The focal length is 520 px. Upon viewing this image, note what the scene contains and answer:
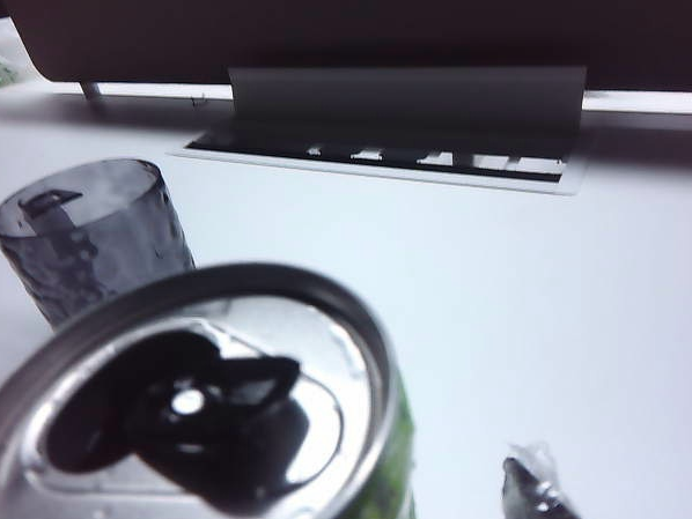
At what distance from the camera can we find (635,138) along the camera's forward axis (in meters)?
0.42

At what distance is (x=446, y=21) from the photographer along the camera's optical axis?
470mm

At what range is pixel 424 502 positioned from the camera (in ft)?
0.66

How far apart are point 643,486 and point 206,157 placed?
45.3cm

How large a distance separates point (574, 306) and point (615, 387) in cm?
5.5

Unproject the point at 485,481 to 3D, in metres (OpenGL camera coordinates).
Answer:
(0.054, -0.085, -0.204)

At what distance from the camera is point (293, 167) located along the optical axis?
47.4cm

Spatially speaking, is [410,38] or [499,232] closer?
[499,232]

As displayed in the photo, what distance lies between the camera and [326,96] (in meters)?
0.53

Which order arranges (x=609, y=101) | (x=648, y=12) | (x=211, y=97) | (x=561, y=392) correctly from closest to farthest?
(x=561, y=392) < (x=648, y=12) < (x=609, y=101) < (x=211, y=97)

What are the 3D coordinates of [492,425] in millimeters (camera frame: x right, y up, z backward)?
(62, -70, -223)

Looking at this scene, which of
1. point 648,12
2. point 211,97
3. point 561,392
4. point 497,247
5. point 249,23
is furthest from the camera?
point 211,97

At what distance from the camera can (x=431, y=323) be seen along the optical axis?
0.921 ft

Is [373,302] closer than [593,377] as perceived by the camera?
No

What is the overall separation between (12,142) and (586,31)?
0.66m

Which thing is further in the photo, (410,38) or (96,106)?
(96,106)

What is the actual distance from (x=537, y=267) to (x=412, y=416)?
0.427ft

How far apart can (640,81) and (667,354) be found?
275mm

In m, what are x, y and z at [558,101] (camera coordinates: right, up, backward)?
(0.174, 0.130, -0.432)

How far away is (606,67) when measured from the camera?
0.43 meters

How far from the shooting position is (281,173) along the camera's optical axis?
468mm

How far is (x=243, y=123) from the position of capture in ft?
1.95

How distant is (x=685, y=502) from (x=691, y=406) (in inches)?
1.80
